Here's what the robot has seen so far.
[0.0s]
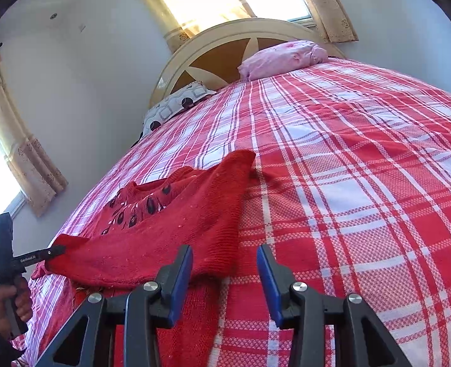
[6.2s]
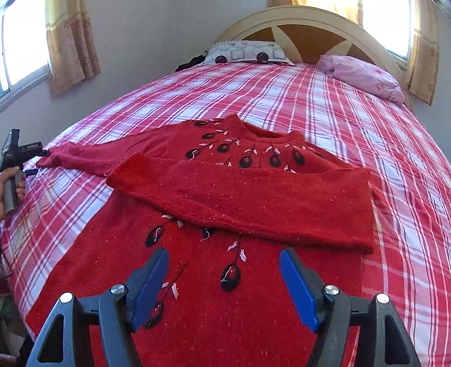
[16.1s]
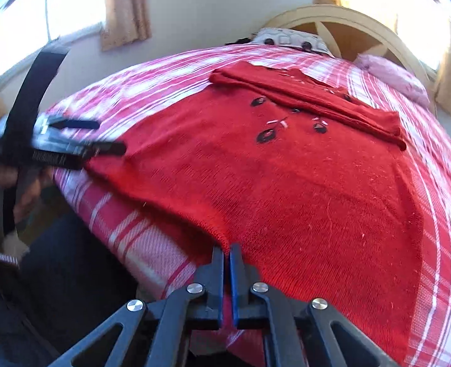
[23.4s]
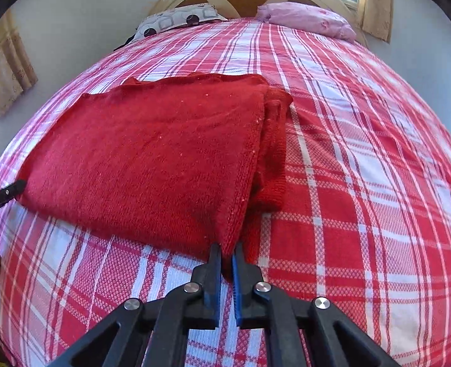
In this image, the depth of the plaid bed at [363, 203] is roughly 5.6 inches.
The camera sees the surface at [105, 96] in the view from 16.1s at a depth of 14.7 inches.
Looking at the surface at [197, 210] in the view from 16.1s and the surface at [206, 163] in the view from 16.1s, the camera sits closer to the surface at [197, 210] in the view from 16.1s.
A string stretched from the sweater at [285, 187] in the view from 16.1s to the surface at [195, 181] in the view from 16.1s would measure 3.0 inches.
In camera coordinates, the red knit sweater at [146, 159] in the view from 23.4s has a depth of 6.4 inches.
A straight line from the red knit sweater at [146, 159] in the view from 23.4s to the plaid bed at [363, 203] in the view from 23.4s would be 7.8 inches long.
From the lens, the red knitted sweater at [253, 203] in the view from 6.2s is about 9.3 inches away.
